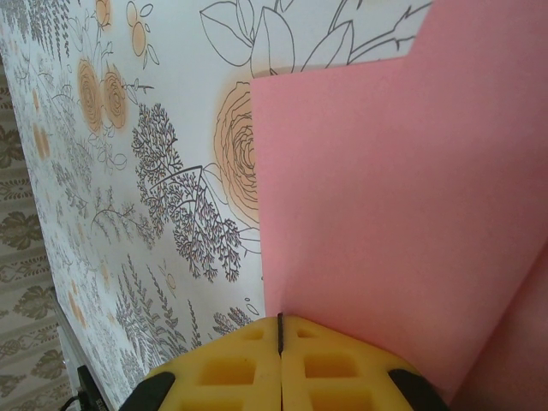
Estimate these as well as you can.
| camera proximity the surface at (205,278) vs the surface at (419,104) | the surface at (419,104) |
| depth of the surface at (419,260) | 6.1cm |
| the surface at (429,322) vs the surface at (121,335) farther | the surface at (121,335) |
